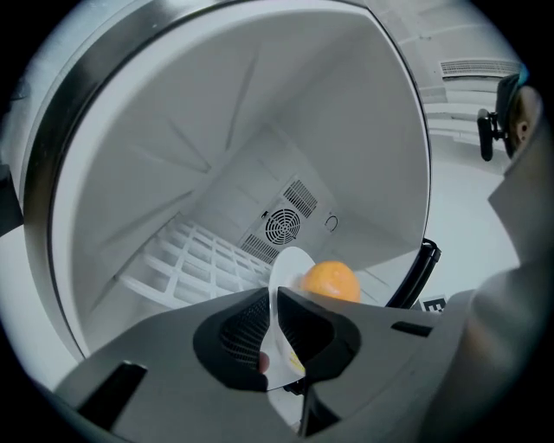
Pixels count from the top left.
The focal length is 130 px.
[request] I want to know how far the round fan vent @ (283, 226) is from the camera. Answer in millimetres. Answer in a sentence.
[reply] Looking through the camera, the round fan vent @ (283, 226) is about 267 millimetres away.
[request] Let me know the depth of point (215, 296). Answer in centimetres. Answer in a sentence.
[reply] The z-distance from the camera to point (215, 296) is 9.7 centimetres.
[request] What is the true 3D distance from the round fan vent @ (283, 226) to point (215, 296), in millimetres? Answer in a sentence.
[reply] distance from the round fan vent @ (283, 226) to point (215, 296) is roughly 190 millimetres
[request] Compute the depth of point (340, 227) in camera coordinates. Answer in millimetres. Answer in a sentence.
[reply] Point (340, 227) appears at a camera distance of 355 millimetres.
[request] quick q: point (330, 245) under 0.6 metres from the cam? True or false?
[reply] True.
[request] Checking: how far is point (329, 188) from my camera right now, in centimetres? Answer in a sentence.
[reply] In this image, the depth of point (329, 188) is roughly 28.9 centimetres.
